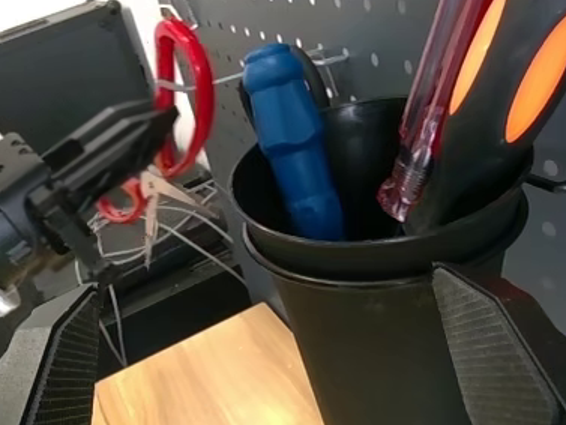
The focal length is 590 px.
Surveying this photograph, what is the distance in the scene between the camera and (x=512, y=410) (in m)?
0.098

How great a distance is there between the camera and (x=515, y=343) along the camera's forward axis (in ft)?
0.323

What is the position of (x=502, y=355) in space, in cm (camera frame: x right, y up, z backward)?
(3.7, -2.5, -10.2)

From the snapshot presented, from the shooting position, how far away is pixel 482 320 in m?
0.111

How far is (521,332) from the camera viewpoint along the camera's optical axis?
3.92 inches

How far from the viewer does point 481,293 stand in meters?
0.112

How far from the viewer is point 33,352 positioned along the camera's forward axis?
92mm

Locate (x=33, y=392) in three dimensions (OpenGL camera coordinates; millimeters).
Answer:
(-37, -27, -84)

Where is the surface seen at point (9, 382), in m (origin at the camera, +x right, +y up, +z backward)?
(-0.042, -0.026, -0.085)

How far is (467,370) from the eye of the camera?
0.386 ft

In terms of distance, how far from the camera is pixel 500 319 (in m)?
0.104

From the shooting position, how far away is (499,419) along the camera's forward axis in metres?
0.103
